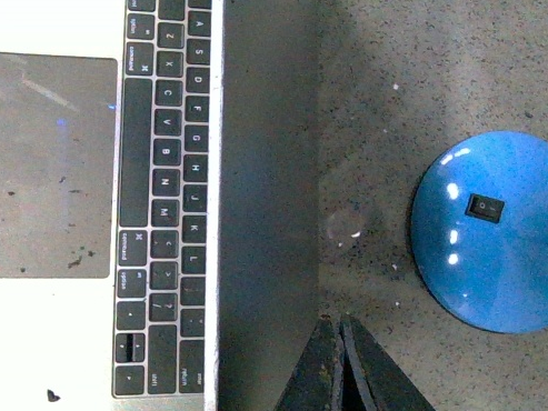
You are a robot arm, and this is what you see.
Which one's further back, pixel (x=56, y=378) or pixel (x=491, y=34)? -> pixel (x=491, y=34)
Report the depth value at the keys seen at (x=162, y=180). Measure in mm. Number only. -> 280
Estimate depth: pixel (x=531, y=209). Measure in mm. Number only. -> 286
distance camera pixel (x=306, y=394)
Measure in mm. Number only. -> 71
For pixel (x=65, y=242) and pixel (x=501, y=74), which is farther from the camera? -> pixel (x=501, y=74)
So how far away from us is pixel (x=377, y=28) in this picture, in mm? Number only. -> 320
